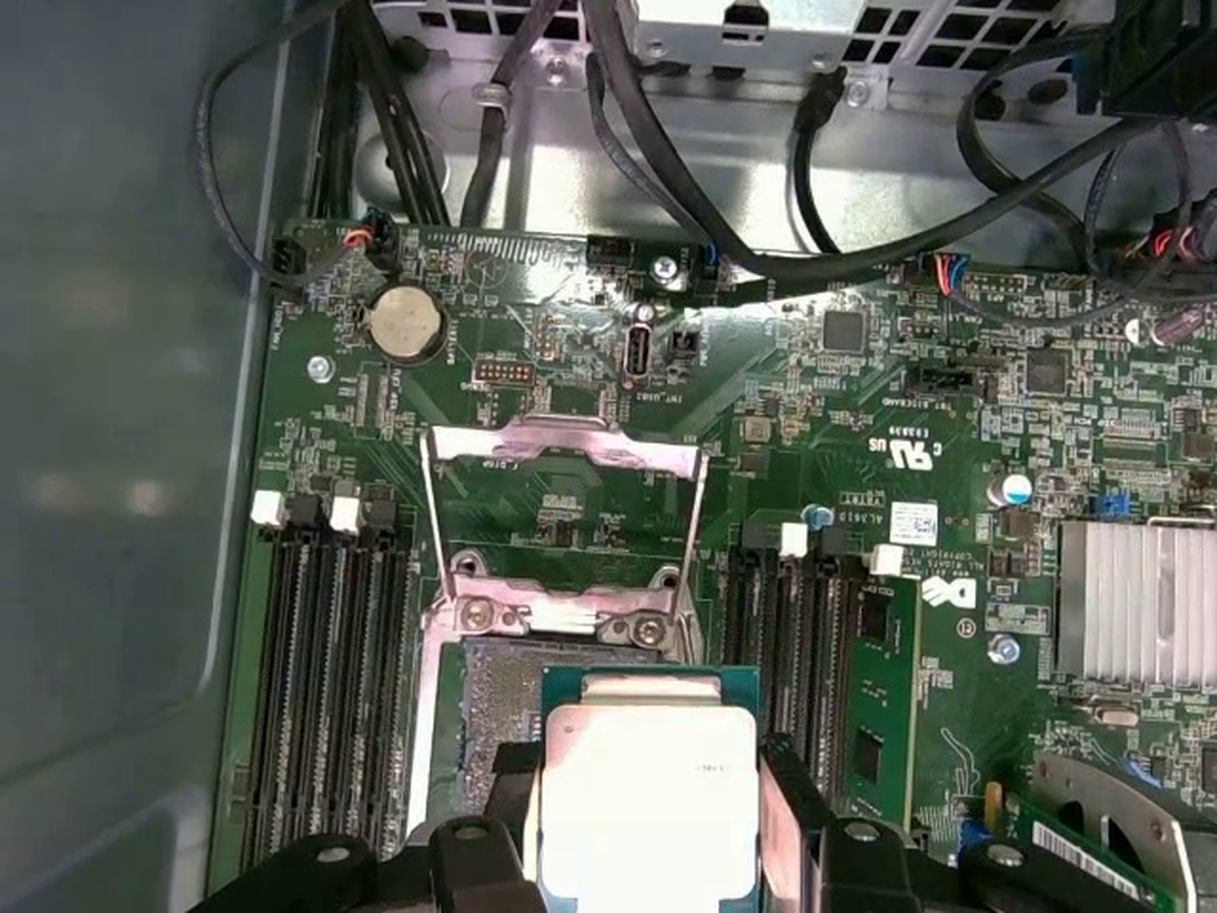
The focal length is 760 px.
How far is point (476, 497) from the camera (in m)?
0.209
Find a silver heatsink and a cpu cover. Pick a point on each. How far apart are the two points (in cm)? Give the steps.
Silver heatsink: at (1139, 600), depth ≈ 19.7 cm
Cpu cover: at (563, 438), depth ≈ 20.9 cm
Gap across the image ≈ 15.8 cm
Depth gap = 20.9 − 19.7 = 1.2 cm
Total distance = √(gap across the image² + depth gap²) = √(15.8² + 1.2²) = 15.8 cm
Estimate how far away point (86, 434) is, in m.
0.146
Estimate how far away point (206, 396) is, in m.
0.188
